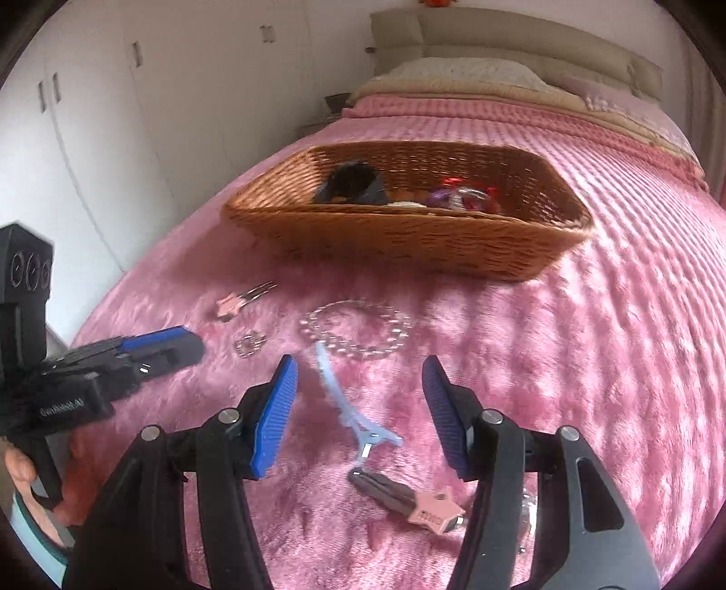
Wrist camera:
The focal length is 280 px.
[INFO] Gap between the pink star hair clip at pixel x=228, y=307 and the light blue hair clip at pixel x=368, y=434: 7.6 centimetres
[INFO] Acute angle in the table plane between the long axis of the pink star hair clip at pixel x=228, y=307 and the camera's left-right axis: 57°
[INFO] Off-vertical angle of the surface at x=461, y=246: 24°
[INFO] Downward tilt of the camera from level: 44°
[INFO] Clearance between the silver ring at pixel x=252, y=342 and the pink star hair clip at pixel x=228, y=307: 2.1 centimetres
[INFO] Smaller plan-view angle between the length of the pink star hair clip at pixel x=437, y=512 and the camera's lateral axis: 32°
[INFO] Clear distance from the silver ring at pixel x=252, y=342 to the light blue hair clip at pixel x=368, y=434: 4.3 centimetres
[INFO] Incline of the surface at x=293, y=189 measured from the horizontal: 74°
